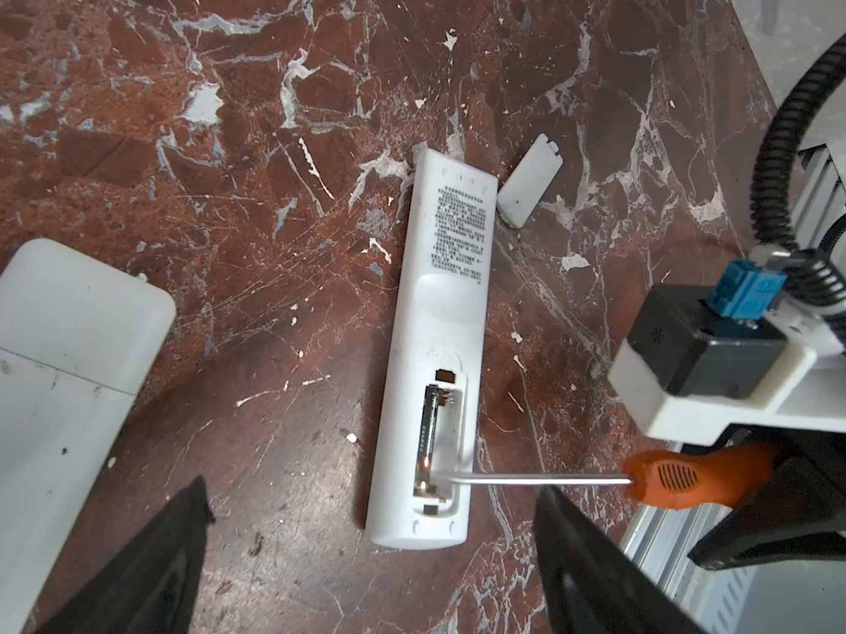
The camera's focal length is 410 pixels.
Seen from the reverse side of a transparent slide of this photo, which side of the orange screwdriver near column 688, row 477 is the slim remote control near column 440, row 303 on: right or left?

right

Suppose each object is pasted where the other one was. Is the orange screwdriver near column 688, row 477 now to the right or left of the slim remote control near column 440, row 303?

left

